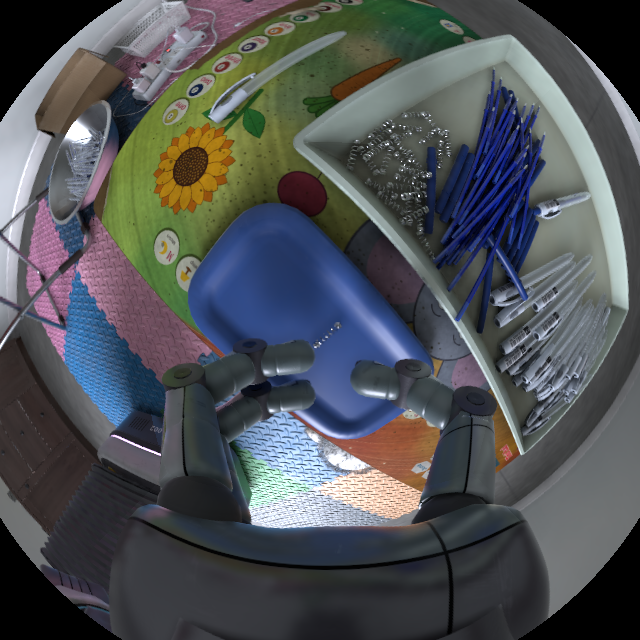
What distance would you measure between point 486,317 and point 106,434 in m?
1.562

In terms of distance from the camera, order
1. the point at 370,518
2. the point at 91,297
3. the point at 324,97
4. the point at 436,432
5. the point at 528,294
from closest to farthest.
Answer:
the point at 324,97 < the point at 528,294 < the point at 436,432 < the point at 91,297 < the point at 370,518

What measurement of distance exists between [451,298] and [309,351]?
0.086 m

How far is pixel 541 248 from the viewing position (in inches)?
4.56

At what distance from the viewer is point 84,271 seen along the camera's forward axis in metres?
0.439

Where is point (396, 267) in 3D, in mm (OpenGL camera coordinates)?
(47, 33, -132)

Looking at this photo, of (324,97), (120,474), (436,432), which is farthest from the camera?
(120,474)

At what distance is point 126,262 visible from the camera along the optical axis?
43.6cm

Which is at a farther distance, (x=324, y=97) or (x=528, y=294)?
(x=528, y=294)

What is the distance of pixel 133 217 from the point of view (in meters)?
0.123

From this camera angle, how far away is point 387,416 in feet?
0.490

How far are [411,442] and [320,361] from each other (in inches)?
5.19

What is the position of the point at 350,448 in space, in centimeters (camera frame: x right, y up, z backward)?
(2.8, -11.8, -18.4)

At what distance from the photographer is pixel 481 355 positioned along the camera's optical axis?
0.118 meters

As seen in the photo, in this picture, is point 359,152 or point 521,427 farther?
point 521,427

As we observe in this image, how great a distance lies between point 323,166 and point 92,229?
791 mm

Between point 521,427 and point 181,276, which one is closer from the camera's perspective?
point 181,276

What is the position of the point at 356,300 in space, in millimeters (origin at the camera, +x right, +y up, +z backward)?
(20, 11, -124)

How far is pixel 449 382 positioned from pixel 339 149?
0.603 feet

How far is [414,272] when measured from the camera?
0.133 meters

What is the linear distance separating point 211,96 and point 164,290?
153 mm

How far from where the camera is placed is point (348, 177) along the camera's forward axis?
0.097 m

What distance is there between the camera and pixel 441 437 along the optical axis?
0.207 ft
